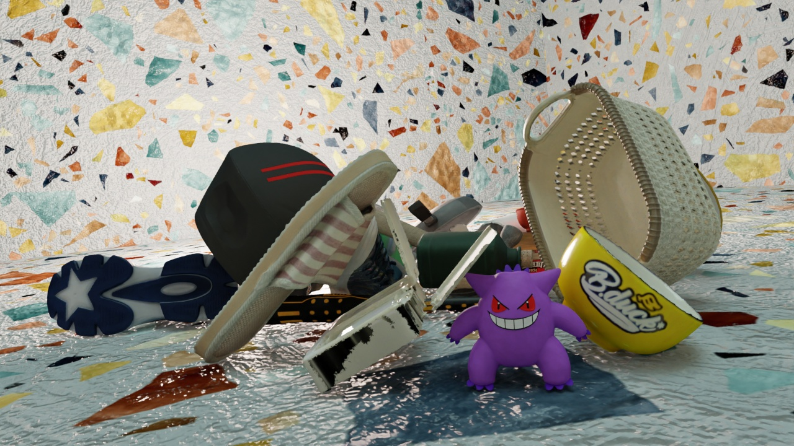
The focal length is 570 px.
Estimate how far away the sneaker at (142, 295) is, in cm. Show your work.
Edge pixels: (47, 292), (235, 291)
True size parallel to the image plane ≈ 25.6 cm
Size in the image = √((235 - 47)² + (292 - 291)²) = 188 px
Distance from the camera = focal length × true size / size in the image = 570 × 25.6 / 188 = 77.6 cm
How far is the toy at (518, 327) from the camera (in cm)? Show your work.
Edge pixels: (448, 333), (589, 332)
True size parallel to the image plane ≈ 10.7 cm
Size in the image = √((589 - 448)² + (333 - 332)²) = 141 px
Distance from the camera = focal length × true size / size in the image = 570 × 10.7 / 141 = 43.3 cm
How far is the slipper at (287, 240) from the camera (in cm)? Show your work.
Edge pixels: (234, 148), (234, 352)
True size parallel to the image plane ≈ 18.8 cm
Size in the image = 352 - 148 = 204 px
Distance from the camera = focal length × true size / size in the image = 570 × 18.8 / 204 = 52.5 cm
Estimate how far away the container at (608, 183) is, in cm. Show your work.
Edge pixels: (519, 189), (712, 189)
True size parallel to the image plane ≈ 22.2 cm
Size in the image = 712 - 519 = 193 px
Distance from the camera = focal length × true size / size in the image = 570 × 22.2 / 193 = 65.6 cm
